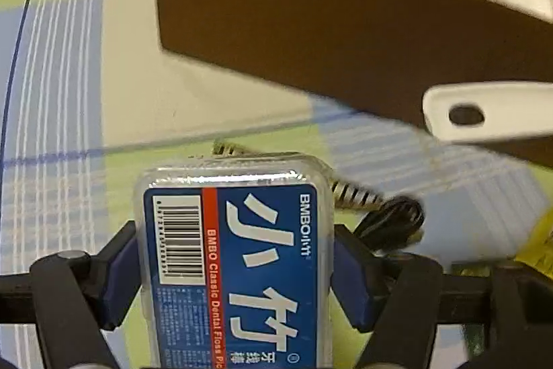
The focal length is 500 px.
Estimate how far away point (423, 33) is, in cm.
28.3
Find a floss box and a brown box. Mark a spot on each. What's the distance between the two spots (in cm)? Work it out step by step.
Floss box: pixel (234, 269), depth ≈ 11.9 cm
Brown box: pixel (355, 34), depth ≈ 30.4 cm
Difference across the image ≈ 11.4 cm
Depth difference = 30.4 − 11.9 = 18.5 cm
Distance = √(difference across the image² + depth difference²) = √(11.4² + 18.5²) = 21.7 cm
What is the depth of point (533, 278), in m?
0.082
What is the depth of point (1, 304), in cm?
8.8
